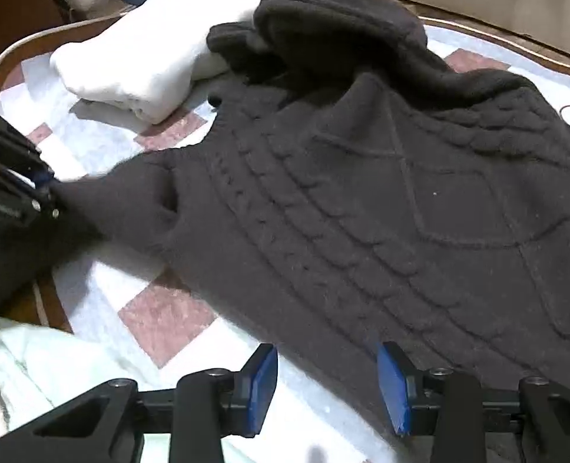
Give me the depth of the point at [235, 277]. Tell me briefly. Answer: The point at [235, 277] appears at a camera distance of 28.0 cm.
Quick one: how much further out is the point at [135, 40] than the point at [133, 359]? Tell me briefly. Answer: Measured from the camera, the point at [135, 40] sits behind the point at [133, 359] by 20.9 cm.
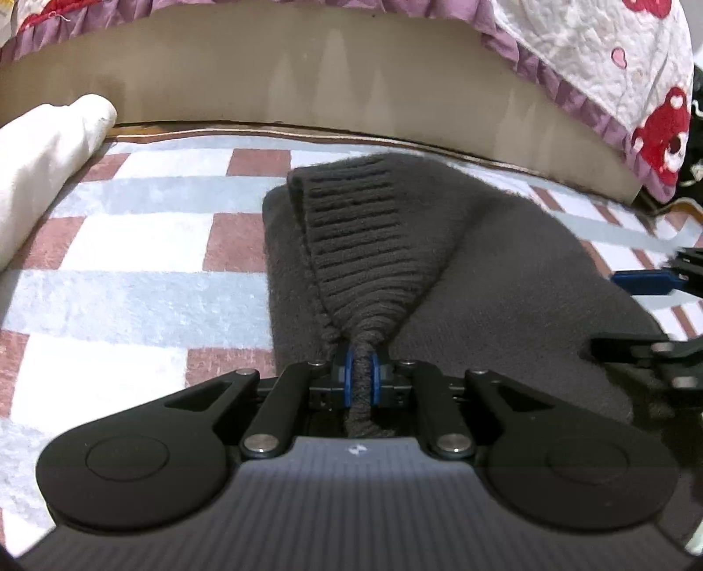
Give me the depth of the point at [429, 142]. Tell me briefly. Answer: The point at [429, 142] appears at a camera distance of 46.5 cm.
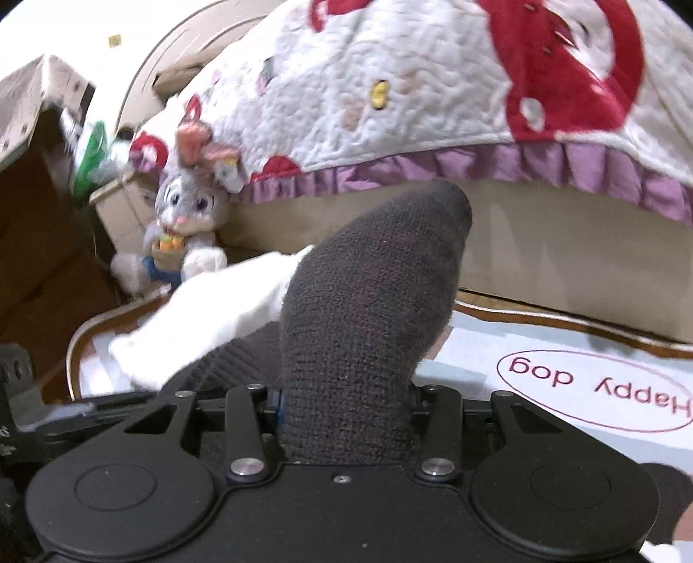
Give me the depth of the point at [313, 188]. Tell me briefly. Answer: The point at [313, 188] appears at a camera distance of 56.1 cm.
